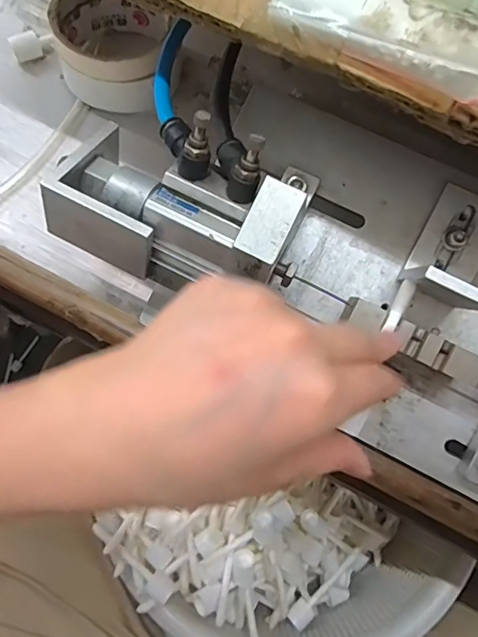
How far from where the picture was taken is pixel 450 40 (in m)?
0.176

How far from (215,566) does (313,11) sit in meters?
0.402

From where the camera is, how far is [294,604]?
18.49 inches

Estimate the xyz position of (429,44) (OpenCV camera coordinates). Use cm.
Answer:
(7.2, -10.3, 17.6)

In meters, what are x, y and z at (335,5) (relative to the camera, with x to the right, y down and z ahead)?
(0.038, -0.124, 0.184)

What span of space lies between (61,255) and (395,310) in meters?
0.211

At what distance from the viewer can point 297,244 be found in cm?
28.3

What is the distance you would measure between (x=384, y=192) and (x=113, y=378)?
18.7 centimetres

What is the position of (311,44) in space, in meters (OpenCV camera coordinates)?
(0.029, -0.110, 0.188)

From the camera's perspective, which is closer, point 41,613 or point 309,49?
point 309,49

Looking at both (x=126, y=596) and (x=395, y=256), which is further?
(x=126, y=596)

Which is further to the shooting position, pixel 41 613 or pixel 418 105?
pixel 41 613

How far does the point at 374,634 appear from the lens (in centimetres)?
43.8

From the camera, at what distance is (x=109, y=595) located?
0.417 meters

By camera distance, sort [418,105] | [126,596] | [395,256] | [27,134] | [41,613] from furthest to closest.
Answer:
[126,596], [41,613], [27,134], [395,256], [418,105]

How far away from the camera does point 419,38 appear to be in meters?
0.177

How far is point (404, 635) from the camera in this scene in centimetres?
43.5

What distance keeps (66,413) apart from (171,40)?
0.208m

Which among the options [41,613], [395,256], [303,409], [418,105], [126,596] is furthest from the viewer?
[126,596]

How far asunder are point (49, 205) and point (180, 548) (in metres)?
0.318

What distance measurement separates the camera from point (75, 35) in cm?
34.4

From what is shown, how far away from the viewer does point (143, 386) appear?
169 millimetres

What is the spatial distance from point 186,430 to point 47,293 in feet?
0.603
